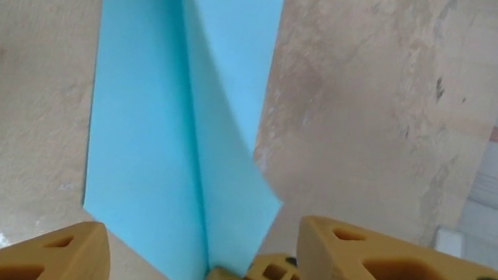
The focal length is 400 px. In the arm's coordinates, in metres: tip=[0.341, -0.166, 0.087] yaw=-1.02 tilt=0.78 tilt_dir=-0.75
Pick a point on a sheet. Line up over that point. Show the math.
Sheet: at (149, 134)
Where the gripper would land: (65, 147)
Offset right in the picture ~ 0.036 m
Offset up in the picture ~ -0.004 m
Picture right, in the arm's axes = (cos(yaw), sin(yaw)) = (cos(-1.02), sin(-1.02)) = (0.523, -0.852)
Picture up, in the arm's axes = (-sin(yaw), cos(yaw)) = (0.852, 0.523)
Move = offset right * picture right + offset up * picture up = 0.036 * (0.523, -0.852) + (-0.004) * (0.852, 0.523) = (0.015, -0.033) m
Target = tip + move = (0.341, -0.166) + (0.015, -0.033) = (0.356, -0.199) m
Distance to move = sqrt(0.015**2 + (-0.033)**2) = 0.036 m
Lined up before moving (within 0.02 m)? 0.036 >= 0.02, so no
